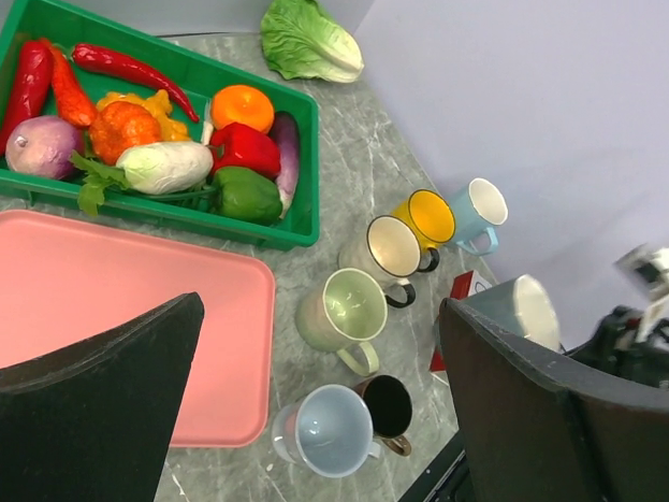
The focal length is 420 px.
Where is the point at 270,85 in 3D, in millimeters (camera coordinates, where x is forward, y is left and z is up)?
(596, 91, 234)

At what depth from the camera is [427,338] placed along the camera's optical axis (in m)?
0.636

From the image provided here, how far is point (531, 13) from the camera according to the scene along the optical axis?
24.22 inches

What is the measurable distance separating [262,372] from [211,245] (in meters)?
0.168

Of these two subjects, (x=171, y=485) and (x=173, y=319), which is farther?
(x=171, y=485)

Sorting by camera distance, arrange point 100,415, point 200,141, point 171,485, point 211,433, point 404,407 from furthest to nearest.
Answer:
point 200,141, point 404,407, point 211,433, point 171,485, point 100,415

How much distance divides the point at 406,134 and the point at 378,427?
22.64 inches

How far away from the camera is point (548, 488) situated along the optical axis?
0.073 meters

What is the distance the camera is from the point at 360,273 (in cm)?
51.1

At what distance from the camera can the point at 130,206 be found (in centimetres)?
43.3

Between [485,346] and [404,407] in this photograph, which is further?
[404,407]

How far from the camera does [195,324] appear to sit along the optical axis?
14.4 centimetres

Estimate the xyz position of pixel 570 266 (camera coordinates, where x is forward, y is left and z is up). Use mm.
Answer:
(712, -404, -26)

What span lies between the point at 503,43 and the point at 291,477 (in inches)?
26.97

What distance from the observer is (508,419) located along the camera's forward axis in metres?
0.089

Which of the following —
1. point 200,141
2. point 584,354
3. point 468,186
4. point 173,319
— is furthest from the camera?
point 468,186

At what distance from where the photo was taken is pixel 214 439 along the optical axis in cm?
43.9

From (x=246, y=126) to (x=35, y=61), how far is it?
0.775 ft

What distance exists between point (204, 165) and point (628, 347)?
45.2 centimetres

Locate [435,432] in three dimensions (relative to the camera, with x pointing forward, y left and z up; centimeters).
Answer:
(57.8, -14.0, -25.2)

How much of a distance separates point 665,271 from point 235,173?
0.428 m

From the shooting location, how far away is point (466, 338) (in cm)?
11.7

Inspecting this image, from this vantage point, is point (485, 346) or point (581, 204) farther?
point (581, 204)
